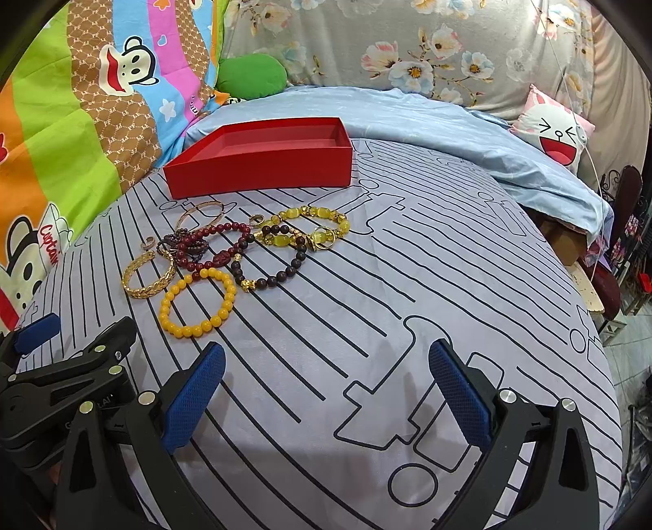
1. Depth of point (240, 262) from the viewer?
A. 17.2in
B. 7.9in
B
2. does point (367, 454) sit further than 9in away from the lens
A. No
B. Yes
A
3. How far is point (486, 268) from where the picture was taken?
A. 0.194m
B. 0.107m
A
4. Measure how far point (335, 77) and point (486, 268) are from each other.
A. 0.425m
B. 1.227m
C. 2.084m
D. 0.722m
B
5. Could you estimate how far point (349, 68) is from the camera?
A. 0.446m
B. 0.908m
B
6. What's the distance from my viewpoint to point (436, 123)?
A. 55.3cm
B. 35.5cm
A
